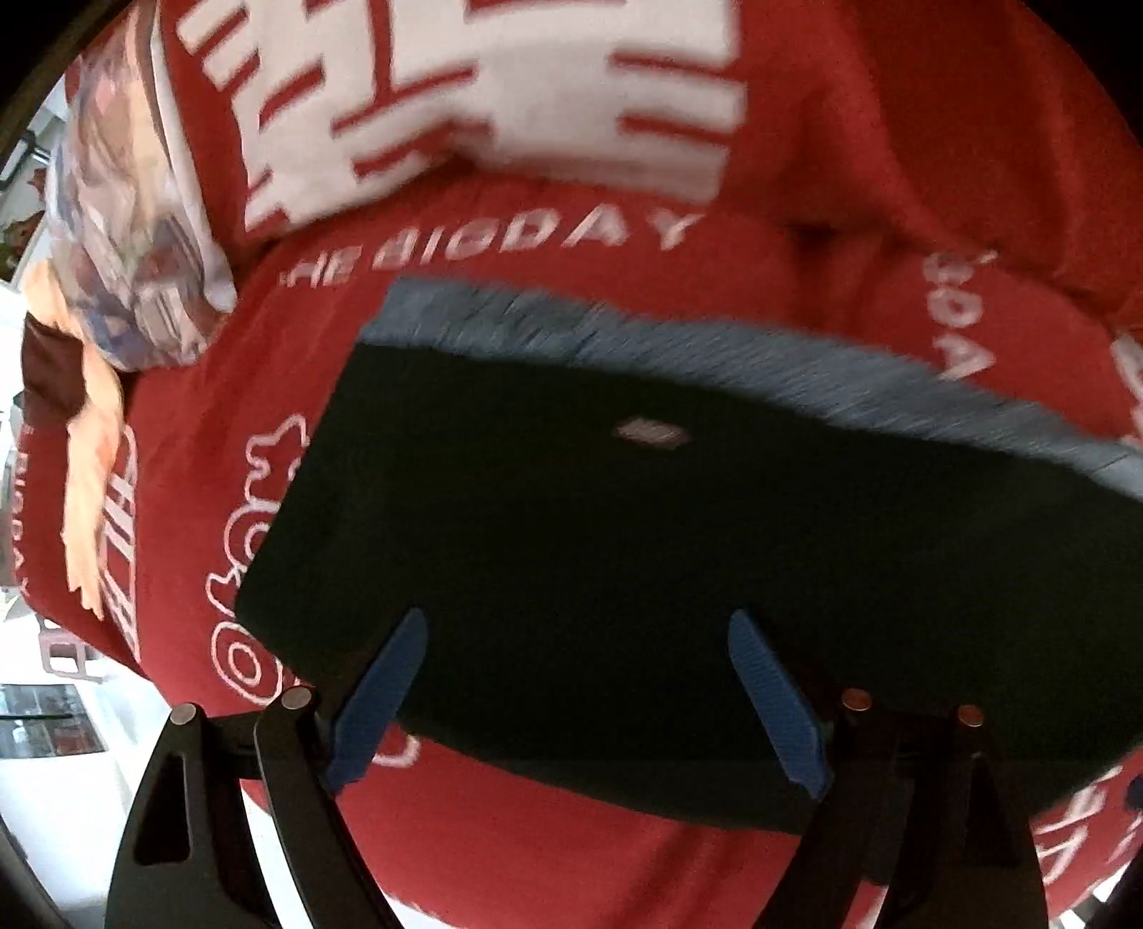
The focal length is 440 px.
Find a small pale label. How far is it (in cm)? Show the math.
Position in the image: (651, 433)
Edges: (616, 426), (689, 441)
Size in the image = √((689 − 616)² + (441 − 426)²) = 75 px
Physical size ≈ 2.7 cm
Depth = focal length × physical size ÷ size in the image = 440 × 2.7 ÷ 75 = 15.8 cm
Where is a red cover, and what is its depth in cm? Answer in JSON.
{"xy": [558, 858], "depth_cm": 14.6}
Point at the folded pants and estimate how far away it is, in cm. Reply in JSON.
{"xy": [644, 544], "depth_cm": 15.3}
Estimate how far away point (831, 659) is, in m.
0.13
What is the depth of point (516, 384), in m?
0.17
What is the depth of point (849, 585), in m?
0.14
